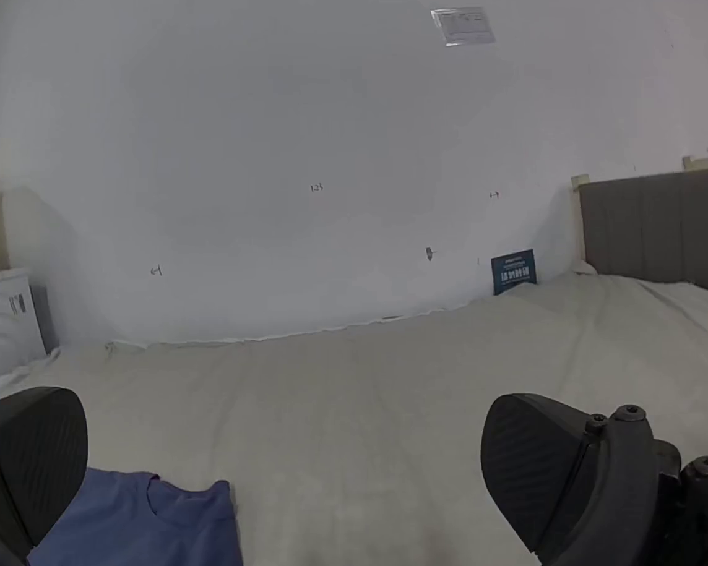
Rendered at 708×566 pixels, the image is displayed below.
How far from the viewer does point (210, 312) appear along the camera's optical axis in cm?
119.6

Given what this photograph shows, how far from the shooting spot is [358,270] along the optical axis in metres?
1.19

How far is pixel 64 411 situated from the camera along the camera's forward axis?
0.217 feet

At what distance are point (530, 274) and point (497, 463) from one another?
4.233 feet

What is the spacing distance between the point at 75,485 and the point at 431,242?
1.19m

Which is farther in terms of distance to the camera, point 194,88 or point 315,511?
point 194,88

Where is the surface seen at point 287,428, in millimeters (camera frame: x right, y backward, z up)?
(-105, -581, -257)

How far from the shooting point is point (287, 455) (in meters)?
0.51

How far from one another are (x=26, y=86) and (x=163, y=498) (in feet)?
6.06

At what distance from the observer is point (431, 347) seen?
85.1cm

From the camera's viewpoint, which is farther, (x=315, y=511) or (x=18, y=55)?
(x=18, y=55)

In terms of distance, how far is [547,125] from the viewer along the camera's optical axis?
112.6 centimetres

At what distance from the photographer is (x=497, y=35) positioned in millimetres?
1052

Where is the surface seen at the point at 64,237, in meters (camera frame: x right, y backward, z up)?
(-1.202, -1.125, 0.142)

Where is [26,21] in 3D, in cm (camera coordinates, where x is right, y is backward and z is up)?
(-164.2, -88.0, 128.6)

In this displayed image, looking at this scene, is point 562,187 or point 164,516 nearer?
point 164,516

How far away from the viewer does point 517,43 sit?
1.06m

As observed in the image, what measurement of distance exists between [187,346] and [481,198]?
1.10 metres

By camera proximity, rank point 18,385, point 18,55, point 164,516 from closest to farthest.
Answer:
point 164,516 < point 18,385 < point 18,55

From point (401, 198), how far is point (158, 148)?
899 millimetres

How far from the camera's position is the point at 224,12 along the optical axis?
0.98 metres

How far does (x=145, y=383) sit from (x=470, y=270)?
1061 mm

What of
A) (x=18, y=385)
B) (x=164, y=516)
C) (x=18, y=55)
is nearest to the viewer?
(x=164, y=516)
